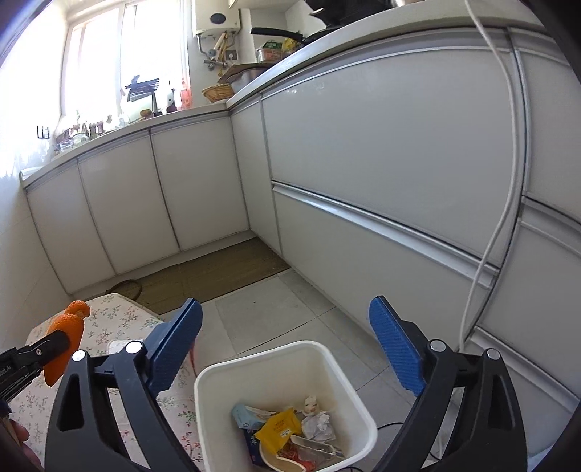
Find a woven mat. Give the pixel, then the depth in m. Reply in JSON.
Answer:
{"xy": [218, 269], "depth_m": 1.054}

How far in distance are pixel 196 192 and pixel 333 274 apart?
0.773m

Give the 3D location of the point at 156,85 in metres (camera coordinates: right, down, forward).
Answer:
(-0.802, -0.956, 0.960)

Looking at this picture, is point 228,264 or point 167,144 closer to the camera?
point 167,144

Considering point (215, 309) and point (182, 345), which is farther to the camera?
point (215, 309)

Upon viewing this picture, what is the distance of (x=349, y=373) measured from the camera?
51.6 centimetres

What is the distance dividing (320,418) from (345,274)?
36.0 cm

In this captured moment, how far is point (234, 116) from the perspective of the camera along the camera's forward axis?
0.915 meters

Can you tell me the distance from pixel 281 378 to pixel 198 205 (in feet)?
3.012

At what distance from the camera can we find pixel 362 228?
0.450 metres

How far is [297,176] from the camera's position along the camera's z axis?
2.031 ft

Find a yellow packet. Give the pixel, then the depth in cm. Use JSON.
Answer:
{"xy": [280, 432], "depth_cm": 32.5}

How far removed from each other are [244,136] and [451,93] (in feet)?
2.734

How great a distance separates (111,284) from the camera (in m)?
0.946

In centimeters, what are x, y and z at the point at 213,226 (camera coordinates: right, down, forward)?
(-37.9, -7.5, 113.1)

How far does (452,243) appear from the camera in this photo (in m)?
0.271

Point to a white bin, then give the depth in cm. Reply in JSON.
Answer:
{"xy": [222, 369], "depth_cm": 31.3}

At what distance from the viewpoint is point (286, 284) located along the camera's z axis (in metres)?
0.907

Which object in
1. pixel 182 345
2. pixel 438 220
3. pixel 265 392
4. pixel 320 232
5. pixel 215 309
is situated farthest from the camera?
pixel 215 309

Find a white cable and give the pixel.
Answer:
(508, 204)

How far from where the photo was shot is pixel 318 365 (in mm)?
339
